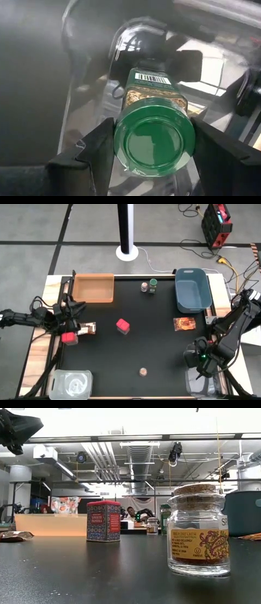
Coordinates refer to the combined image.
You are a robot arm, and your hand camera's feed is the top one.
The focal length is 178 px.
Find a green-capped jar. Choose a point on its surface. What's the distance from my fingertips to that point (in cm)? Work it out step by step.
Where the fingertips would meet: at (155, 127), depth ≈ 10.9 cm
Green-capped jar: at (153, 133), depth ≈ 9.1 cm
Forward = object depth - fingertip depth = 9.1 - 10.9 = -1.8 cm
Right of the fingertips ≈ -0.3 cm
Down from the fingertips ≈ 0.0 cm
Straight-line distance = √(forward² + right² + down²) = √((-1.8)² + (-0.3)² + 0.0²) = 1.8 cm
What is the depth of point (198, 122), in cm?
9.6
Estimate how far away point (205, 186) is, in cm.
8.4
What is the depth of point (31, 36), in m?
0.203
